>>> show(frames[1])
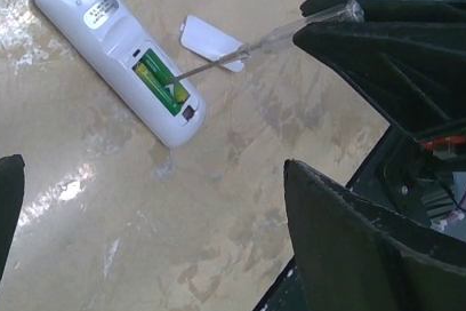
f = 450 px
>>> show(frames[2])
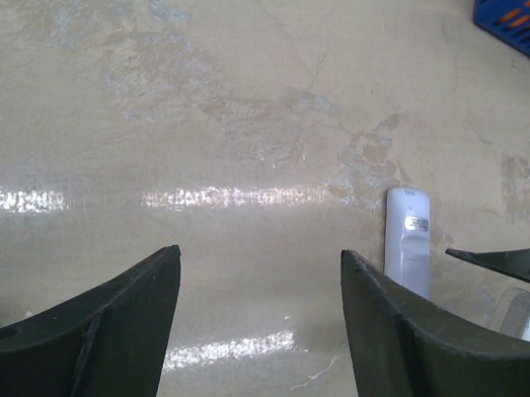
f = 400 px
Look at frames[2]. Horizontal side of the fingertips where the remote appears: right
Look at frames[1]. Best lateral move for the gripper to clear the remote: right.
